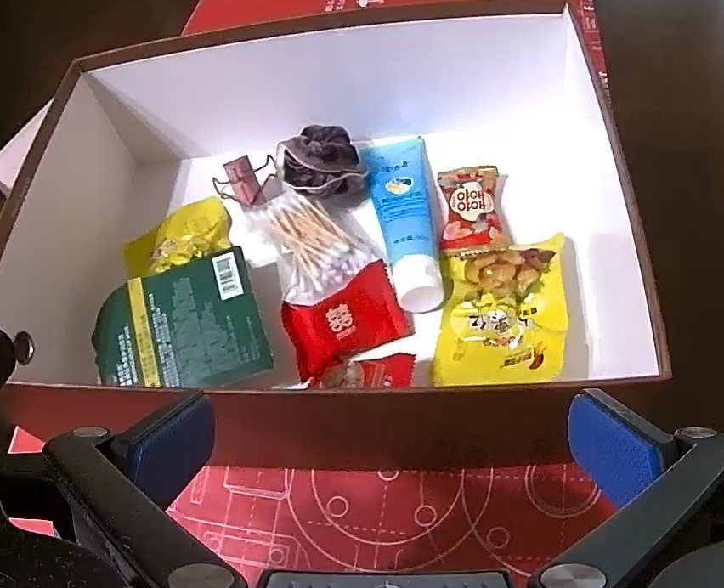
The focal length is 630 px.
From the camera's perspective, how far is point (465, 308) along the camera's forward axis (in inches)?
14.44

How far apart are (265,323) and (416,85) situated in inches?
7.34

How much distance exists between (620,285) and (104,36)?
1.93m

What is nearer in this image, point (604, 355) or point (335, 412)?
point (335, 412)

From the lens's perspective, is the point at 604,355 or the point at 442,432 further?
the point at 604,355

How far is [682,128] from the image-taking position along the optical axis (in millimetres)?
1267

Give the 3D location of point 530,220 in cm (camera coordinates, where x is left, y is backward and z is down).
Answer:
(-10.9, -39.9, -4.7)

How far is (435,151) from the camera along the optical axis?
17.41 inches

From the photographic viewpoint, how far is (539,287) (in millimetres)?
352

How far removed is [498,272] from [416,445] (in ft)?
0.40

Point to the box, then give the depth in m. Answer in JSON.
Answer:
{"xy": [303, 57], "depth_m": 0.394}

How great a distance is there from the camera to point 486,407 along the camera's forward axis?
245 mm

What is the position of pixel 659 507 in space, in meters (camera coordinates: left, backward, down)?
(-0.037, -0.070, 0.027)

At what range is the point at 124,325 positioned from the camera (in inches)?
14.87

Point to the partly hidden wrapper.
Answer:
(380, 375)

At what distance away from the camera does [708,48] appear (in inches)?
54.77

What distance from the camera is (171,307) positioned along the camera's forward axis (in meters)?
0.38

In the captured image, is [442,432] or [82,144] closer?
[442,432]

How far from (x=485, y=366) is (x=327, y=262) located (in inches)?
4.53
